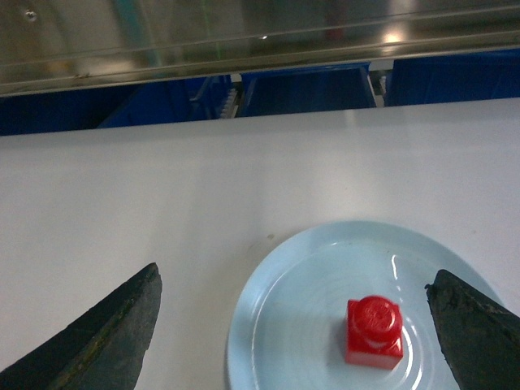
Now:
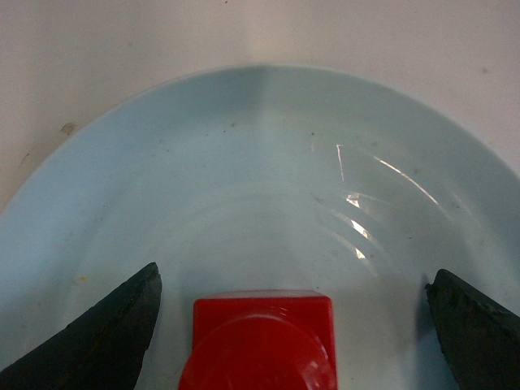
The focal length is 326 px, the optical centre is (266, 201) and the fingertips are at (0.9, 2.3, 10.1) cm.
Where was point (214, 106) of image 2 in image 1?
[343, 234]
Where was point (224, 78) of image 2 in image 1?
[350, 224]
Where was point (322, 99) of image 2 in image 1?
[393, 236]
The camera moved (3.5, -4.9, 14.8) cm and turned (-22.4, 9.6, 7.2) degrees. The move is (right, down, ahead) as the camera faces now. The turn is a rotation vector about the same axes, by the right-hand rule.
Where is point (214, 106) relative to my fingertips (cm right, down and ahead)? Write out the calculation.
Same point in image 1: (343, 234)
Lens distortion: small
Corrected for the turn = (343, 234) rotated by (22.4, -9.6, -7.2) degrees = (284, 98)
Disparity in x = 284 − 214 = 70 px
Pixels from centre = 284 − 266 = 18 px
Depth = (focal length × move right − pixels from centre × move ahead) / disparity = (326 × 3.5 − 18 × 14.8) / 70 = (1141 − 266.4) / 70 = 874.6 / 70 = 12.5 cm
Right of the camera = (x − centre x) × depth / focal length = (214 − 266) × 12.5 / 326 = -2.0 cm
Down from the camera = (y − centre y) × depth / focal length = (106 − 201) × 12.5 / 326 = -3.6 cm
From the fingertips = (right, down, depth) − fingertips = (-2.0, -3.6, 12.5) − (0.9, 2.3, 10.1) = (-2.9, -5.9, 2.4) cm
If I closed now, would that point be between the fingertips? no
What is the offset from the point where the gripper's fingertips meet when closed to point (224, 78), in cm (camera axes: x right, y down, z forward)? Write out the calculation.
Same point in image 1: (350, 224)
Lens distortion: small
Corrected for the turn = (350, 224) rotated by (22.4, -9.6, -7.2) degrees = (290, 86)
Disparity in x = 290 − 224 = 66 px
Pixels from centre = 290 − 266 = 24 px
Depth = (focal length × move right − pixels from centre × move ahead) / disparity = (326 × 3.5 − 24 × 14.8) / 66 = (1141 − 355.2) / 66 = 785.8 / 66 = 11.9 cm
Right of the camera = (x − centre x) × depth / focal length = (224 − 266) × 11.9 / 326 = -1.5 cm
Down from the camera = (y − centre y) × depth / focal length = (78 − 201) × 11.9 / 326 = -4.5 cm
From the fingertips = (right, down, depth) − fingertips = (-1.5, -4.5, 11.9) − (0.9, 2.3, 10.1) = (-2.4, -6.8, 1.8) cm
If I closed now, would that point be between the fingertips? no
